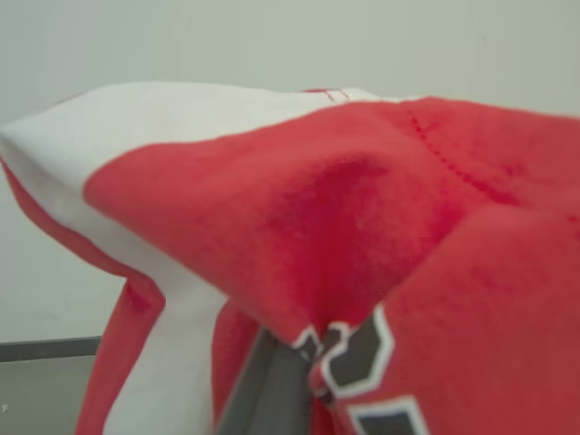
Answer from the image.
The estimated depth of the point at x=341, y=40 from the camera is 51.6 cm.
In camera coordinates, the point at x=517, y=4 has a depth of 49.6 cm.
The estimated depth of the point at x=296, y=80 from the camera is 53.9 cm.
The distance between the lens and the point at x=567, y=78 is 54.7 cm.
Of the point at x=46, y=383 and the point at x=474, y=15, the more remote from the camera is the point at x=46, y=383.
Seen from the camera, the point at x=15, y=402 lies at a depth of 68.7 cm.
